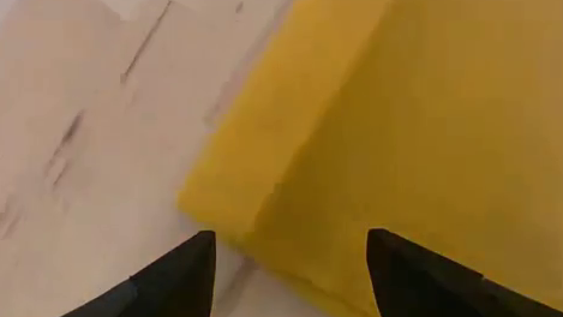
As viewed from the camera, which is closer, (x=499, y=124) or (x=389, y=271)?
(x=389, y=271)

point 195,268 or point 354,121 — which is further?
point 354,121

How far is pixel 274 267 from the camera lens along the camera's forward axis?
12.5 cm

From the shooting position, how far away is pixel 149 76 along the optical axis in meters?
0.135

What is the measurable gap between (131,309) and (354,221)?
0.080 metres

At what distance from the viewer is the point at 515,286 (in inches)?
4.67

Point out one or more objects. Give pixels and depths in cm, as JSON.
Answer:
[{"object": "pale wood counter", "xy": [28, 168], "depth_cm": 13.5}]

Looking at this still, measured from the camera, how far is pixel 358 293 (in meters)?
0.122

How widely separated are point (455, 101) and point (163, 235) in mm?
104

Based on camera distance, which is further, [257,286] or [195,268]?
[257,286]

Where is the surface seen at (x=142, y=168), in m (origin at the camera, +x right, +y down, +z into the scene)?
(-0.048, 0.004, 0.132)

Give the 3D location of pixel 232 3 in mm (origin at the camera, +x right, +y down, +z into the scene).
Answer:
(-17, -53, 136)

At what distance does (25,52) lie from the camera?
140 mm

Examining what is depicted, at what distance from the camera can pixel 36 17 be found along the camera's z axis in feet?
0.463

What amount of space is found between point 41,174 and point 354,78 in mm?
115

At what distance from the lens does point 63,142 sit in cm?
13.5

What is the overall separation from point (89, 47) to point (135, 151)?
0.139 ft

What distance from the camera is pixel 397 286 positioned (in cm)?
8.8
